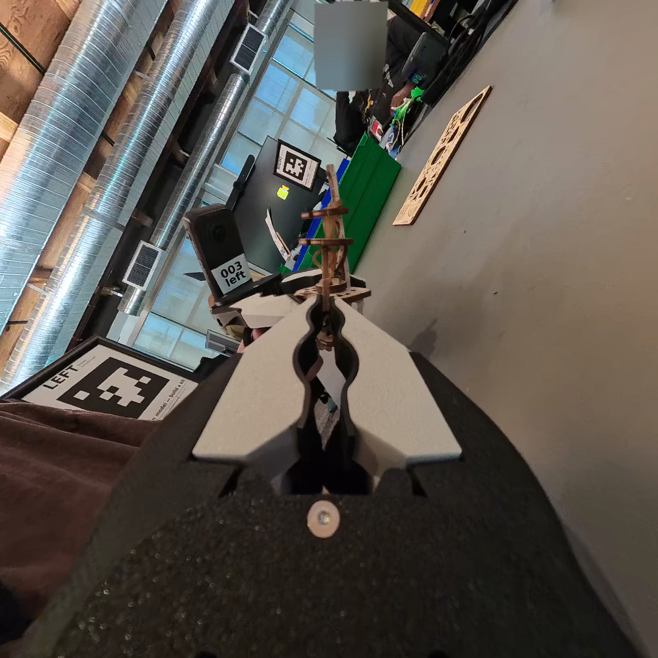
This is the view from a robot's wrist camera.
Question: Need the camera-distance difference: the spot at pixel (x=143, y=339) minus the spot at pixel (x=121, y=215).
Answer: around 187 centimetres

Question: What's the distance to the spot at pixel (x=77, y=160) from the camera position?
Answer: around 241 centimetres

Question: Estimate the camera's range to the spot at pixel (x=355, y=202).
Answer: around 57 centimetres

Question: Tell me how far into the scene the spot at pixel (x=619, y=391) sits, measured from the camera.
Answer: around 9 centimetres

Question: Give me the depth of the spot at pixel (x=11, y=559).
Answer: around 19 centimetres

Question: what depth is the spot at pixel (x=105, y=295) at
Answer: around 416 centimetres

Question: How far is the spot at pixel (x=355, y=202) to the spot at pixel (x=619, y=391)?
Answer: around 55 centimetres

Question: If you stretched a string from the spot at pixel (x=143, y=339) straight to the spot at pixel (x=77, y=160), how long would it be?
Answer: around 329 centimetres

